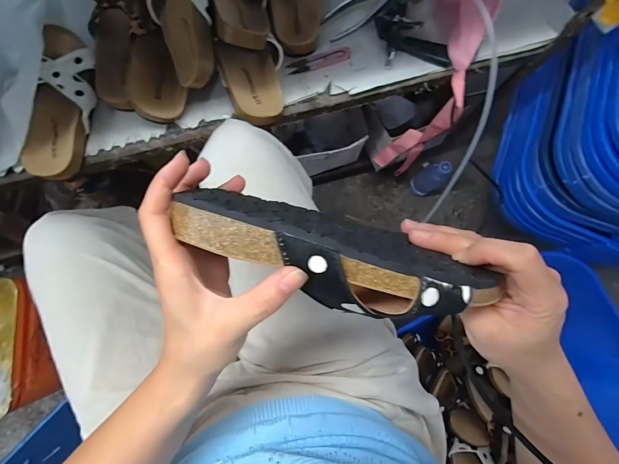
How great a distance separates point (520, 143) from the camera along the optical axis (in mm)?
757

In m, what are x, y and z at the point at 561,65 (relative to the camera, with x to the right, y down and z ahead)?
(0.548, -0.363, 0.701)

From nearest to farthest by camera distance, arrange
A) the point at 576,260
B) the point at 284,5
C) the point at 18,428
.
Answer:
the point at 284,5 < the point at 576,260 < the point at 18,428

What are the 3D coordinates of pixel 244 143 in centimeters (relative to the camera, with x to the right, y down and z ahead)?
(-8.0, -10.9, 39.7)

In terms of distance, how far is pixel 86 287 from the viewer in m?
0.40

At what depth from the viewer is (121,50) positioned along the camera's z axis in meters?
0.47

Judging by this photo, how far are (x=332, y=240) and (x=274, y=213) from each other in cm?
5.0

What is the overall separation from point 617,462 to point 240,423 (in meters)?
0.32

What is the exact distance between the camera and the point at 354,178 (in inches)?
39.72

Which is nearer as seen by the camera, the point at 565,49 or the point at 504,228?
the point at 565,49

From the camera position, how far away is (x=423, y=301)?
7.08 inches

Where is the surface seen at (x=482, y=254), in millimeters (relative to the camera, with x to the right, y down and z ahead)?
(110, 14, 204)

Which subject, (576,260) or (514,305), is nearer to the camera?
(514,305)

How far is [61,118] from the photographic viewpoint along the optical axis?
1.549ft

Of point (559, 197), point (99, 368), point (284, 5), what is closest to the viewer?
point (99, 368)

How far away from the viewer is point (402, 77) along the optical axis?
50.0 cm

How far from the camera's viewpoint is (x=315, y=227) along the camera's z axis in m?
0.21

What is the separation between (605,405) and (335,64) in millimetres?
1067

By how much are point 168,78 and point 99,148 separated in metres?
0.15

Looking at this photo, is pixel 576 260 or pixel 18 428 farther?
pixel 18 428

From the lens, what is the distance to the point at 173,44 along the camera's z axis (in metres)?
0.45

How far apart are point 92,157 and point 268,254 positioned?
42.6 cm

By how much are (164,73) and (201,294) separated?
1.283 feet
